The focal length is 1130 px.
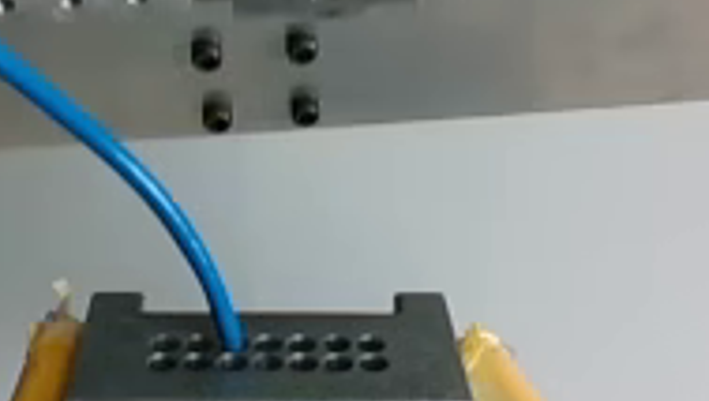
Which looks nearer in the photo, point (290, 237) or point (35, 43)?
point (35, 43)

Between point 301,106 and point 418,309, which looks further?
point 301,106

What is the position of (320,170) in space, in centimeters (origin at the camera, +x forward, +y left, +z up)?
(88.8, 2.7, 2.4)

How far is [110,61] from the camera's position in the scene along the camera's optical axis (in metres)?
0.353

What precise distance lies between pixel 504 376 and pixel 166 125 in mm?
263

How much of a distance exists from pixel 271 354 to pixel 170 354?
0.038ft

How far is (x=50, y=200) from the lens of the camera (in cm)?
89.8

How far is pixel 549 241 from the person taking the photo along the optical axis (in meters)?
0.861

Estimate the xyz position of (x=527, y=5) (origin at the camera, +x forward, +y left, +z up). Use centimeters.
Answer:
(35.2, -5.2, 6.0)

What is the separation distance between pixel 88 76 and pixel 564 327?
1.761 ft

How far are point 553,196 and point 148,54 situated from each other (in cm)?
57.5

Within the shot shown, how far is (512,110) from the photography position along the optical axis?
1.281 ft

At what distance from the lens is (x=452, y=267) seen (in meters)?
0.847

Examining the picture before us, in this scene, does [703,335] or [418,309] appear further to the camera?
[703,335]

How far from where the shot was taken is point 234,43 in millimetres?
352

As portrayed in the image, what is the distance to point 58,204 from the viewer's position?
894 mm

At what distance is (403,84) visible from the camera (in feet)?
1.230
